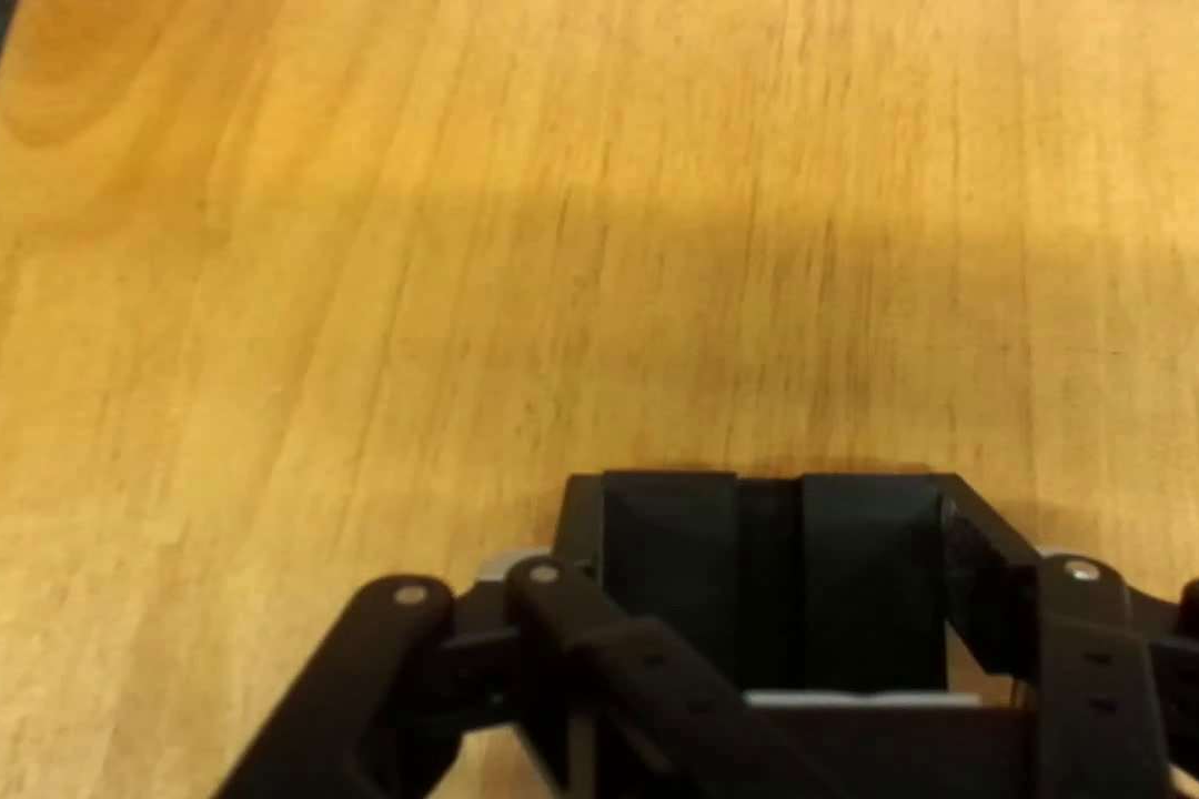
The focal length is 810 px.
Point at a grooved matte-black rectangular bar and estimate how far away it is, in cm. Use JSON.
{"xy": [868, 512], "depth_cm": 15.5}
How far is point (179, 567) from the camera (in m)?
0.171
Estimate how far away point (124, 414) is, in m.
0.178
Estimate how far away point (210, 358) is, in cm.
18.0
